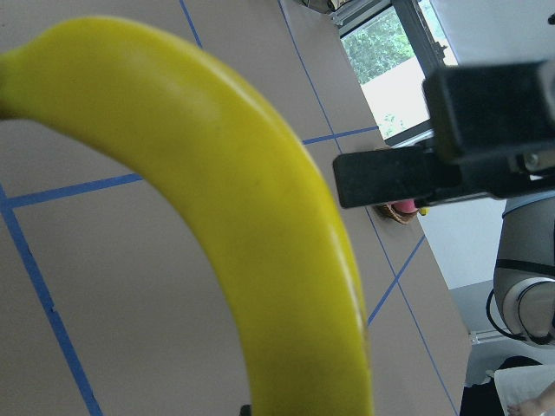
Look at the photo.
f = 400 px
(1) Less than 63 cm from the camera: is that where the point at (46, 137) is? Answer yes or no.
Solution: yes
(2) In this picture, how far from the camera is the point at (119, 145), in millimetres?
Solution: 107
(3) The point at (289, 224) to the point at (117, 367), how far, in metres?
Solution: 0.36
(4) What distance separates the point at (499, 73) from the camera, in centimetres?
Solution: 9
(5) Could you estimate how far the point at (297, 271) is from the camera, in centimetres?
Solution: 10
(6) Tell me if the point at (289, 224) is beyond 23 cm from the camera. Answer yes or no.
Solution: no
